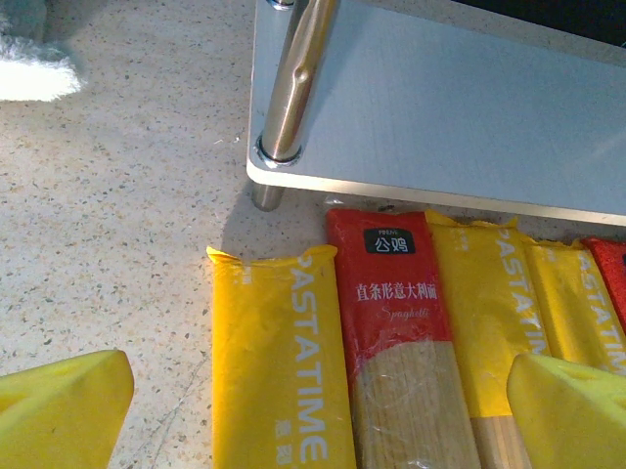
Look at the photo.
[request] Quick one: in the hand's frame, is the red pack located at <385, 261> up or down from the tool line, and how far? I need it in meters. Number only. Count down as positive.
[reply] 0.070
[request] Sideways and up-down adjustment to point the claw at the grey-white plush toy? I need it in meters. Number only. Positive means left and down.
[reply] [0.176, -0.056]
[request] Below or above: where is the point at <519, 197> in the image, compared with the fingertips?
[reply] above
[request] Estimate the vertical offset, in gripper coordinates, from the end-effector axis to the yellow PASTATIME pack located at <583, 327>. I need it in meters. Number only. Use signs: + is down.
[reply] 0.130
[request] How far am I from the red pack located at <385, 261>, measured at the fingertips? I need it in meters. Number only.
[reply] 0.190
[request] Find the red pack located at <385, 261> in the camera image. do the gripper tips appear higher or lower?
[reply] lower
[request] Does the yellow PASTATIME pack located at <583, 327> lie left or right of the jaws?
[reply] right
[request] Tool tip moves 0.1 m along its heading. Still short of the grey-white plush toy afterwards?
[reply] yes
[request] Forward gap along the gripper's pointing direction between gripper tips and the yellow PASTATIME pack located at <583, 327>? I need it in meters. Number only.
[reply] 0.169
